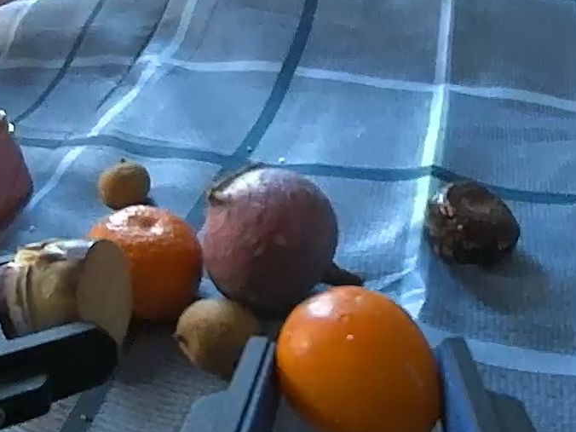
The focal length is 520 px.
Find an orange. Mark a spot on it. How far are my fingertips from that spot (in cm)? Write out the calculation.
Where the fingertips would meet: pixel (356, 363), depth ≈ 12.9 cm
Orange: pixel (356, 365), depth ≈ 10.3 cm
Ahead = object depth − fingertip depth = 10.3 − 12.9 = -2.6 cm
Right of the fingertips ≈ 0.0 cm
Down from the fingertips ≈ -0.7 cm
Straight-line distance = √(ahead² + right² + down²) = √((-2.6)² + 0.0² + (-0.7)²) = 2.7 cm
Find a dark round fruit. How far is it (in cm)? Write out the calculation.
Pixel: (469, 226)
Opposite edges: (425, 221), (518, 224)
Size in pixels = √((518 − 425)² + (224 − 221)²) = 93 px
Actual size ≈ 3.8 cm
Distance = focal length × actual size / size in pixels = 520 × 3.8 / 93 = 21.2 cm
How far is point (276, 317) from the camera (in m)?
0.185
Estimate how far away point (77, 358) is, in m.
0.110
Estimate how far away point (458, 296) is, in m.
0.196
